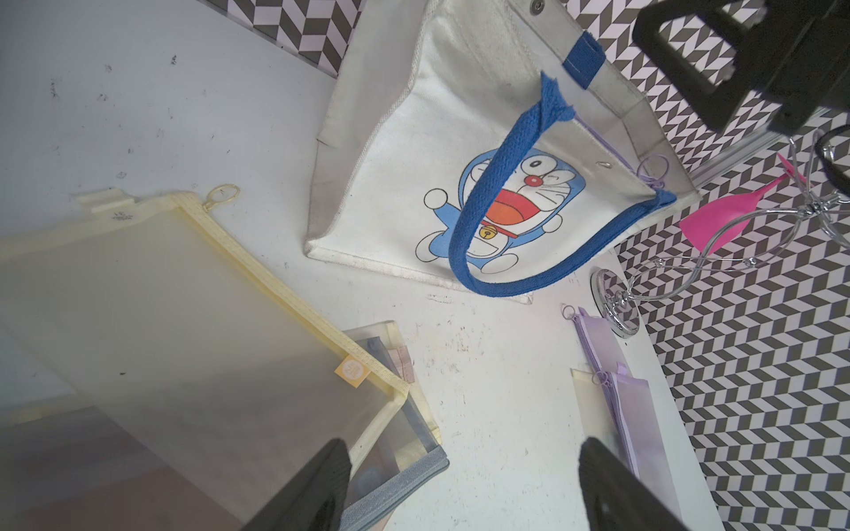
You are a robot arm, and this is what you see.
> Would the cream canvas bag at (414,160) need to move right or left in this photo to end up aligned with the gripper?
(1) right
(2) left
(1) right
> State which side of the image the grey-edged pouch at (400,478) should be moved toward to align with the gripper.
(1) right
(2) left
(1) right
> gripper needs to back off from the cream canvas bag at (414,160) — up or down in the frame?
(1) up
(2) down
(2) down
> Assuming the cream canvas bag at (414,160) stays put, should the grey-edged pouch at (400,478) be carried down or up in the picture to reach it?
(1) up
(2) down
(1) up
